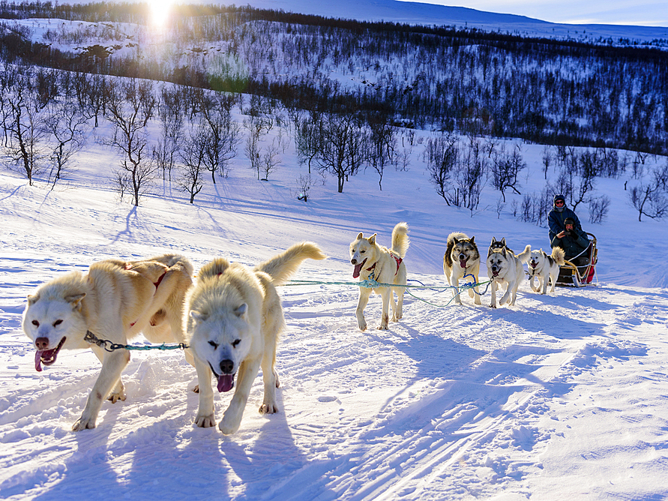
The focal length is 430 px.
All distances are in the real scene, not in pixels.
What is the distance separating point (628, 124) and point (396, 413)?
84.3 meters

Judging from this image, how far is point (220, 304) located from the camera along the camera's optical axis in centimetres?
269

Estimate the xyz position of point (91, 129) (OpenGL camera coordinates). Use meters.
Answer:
(-25.33, 12.63, -45.50)

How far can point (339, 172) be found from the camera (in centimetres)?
3681

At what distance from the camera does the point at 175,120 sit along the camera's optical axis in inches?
1925

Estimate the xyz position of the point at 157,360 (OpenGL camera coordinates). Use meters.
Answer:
(-1.63, -1.02, -4.05)

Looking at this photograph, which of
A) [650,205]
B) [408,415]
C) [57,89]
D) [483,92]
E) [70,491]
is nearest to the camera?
[70,491]

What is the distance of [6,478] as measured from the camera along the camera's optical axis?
2370 millimetres

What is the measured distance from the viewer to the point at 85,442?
108 inches

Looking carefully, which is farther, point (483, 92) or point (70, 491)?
point (483, 92)

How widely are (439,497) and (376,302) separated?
5.32 m

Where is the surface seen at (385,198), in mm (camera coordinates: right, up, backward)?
(4111, 4138, -34475)

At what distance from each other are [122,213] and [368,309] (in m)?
13.5

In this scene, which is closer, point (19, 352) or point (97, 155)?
point (19, 352)

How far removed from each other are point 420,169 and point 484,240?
24.1 metres

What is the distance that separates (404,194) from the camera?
36.8m

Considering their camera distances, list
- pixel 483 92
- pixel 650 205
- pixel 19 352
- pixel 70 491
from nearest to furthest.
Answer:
pixel 70 491 → pixel 19 352 → pixel 650 205 → pixel 483 92

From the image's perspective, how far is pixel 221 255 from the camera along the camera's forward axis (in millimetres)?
12379

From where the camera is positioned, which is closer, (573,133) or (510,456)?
(510,456)

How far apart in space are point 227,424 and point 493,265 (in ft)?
19.8

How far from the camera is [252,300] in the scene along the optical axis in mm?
2896

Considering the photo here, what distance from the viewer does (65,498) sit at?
7.37ft

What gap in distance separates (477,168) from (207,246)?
32.0 meters
